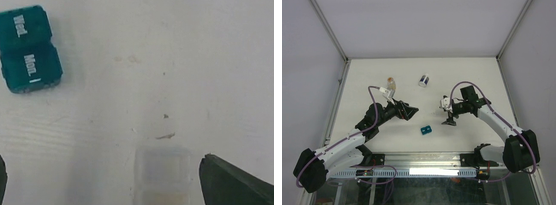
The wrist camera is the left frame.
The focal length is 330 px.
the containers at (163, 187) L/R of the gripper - right
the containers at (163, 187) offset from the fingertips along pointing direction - 2 inches
